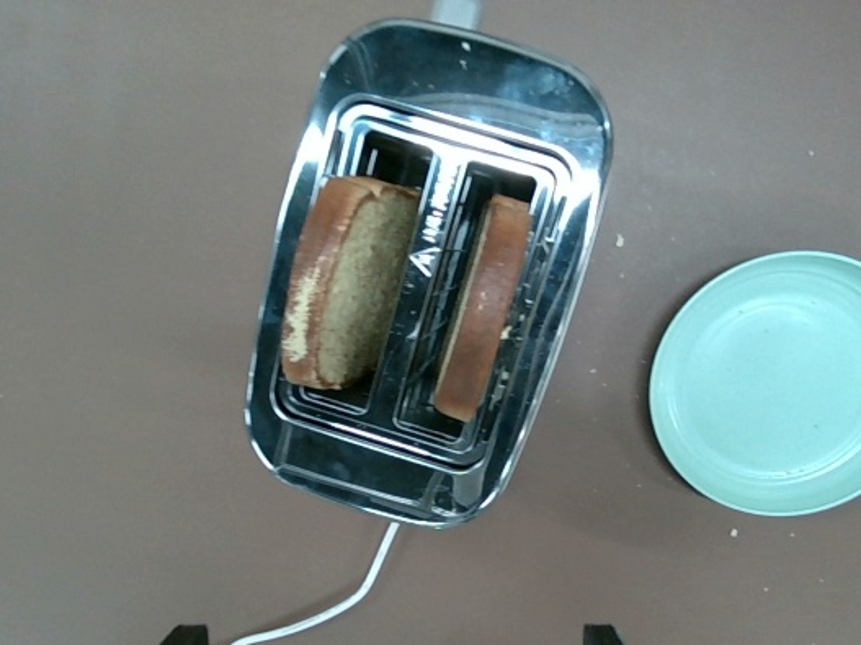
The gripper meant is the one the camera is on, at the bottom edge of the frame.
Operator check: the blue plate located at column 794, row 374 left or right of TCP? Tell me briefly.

Right, as far as I can tell.

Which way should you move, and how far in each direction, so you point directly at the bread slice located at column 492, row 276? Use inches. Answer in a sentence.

It needs 1.3 inches to the right and 4.1 inches up.

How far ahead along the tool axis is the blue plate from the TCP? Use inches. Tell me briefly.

Around 12.5 inches forward.

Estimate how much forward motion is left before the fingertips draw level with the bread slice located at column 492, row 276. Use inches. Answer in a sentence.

I'd say 4.4 inches.

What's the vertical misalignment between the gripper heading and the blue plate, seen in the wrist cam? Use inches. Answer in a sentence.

That's 2.1 inches up, gripper frame.

